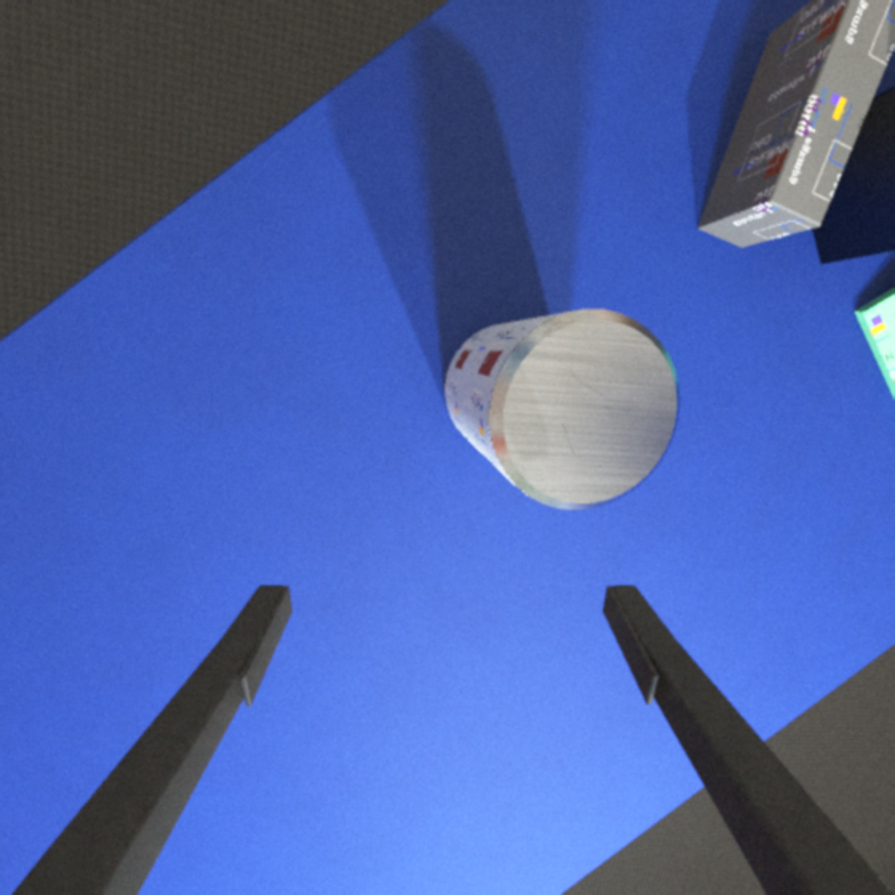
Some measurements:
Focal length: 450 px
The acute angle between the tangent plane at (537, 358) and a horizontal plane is 1 degree.
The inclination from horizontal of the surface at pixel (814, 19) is 90 degrees.
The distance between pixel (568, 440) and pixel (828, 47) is 0.227 metres.
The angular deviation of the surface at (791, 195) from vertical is 90 degrees.
